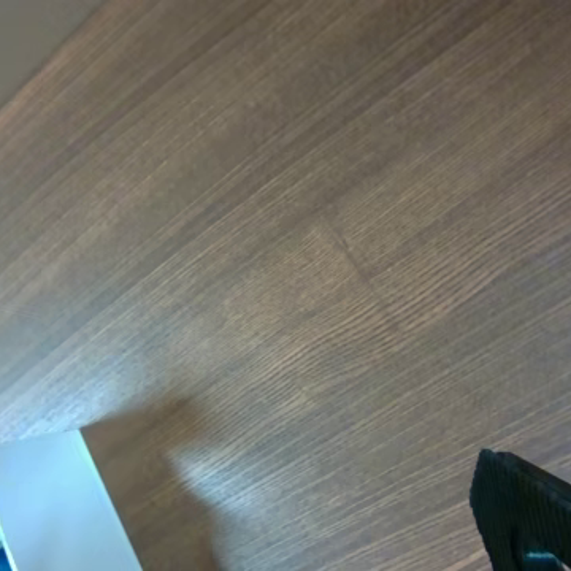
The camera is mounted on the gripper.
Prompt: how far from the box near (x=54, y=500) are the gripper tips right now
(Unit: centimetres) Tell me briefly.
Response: The distance separating the box near (x=54, y=500) from the fingertips is 29 centimeters.

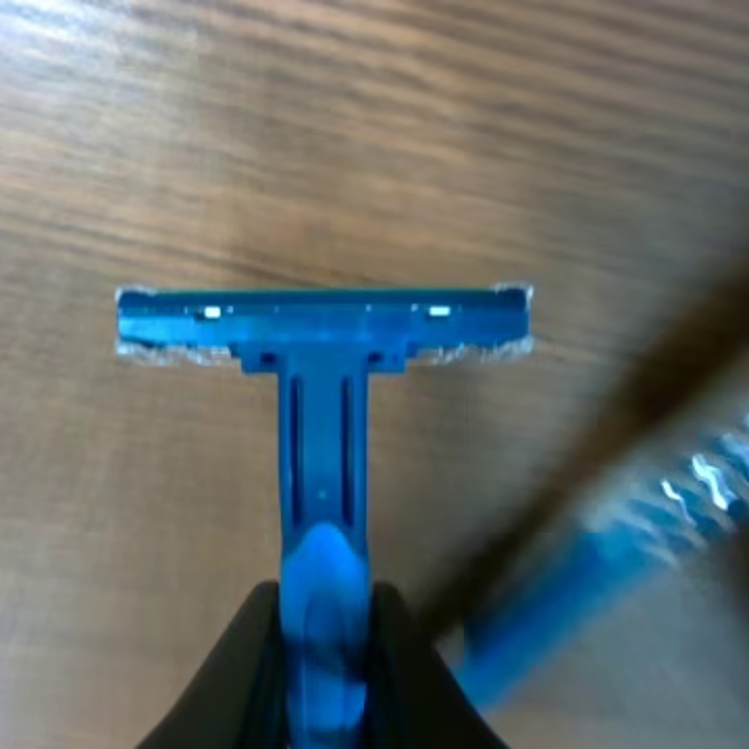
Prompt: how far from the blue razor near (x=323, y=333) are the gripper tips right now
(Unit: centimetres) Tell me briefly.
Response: The distance separating the blue razor near (x=323, y=333) from the fingertips is 5 centimeters.

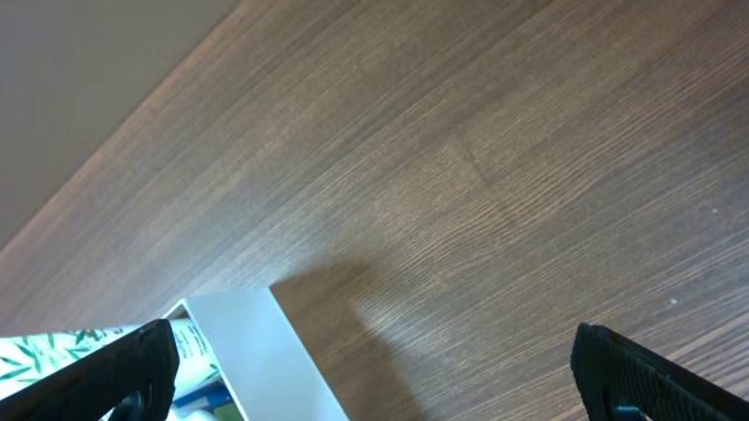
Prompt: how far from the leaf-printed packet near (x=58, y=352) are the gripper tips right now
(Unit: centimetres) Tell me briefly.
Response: The distance separating the leaf-printed packet near (x=58, y=352) from the fingertips is 24 centimeters.

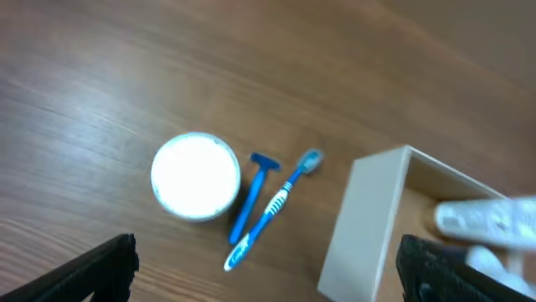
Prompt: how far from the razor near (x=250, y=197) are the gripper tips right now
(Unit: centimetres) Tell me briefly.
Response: The distance separating the razor near (x=250, y=197) from the fingertips is 24 centimeters.

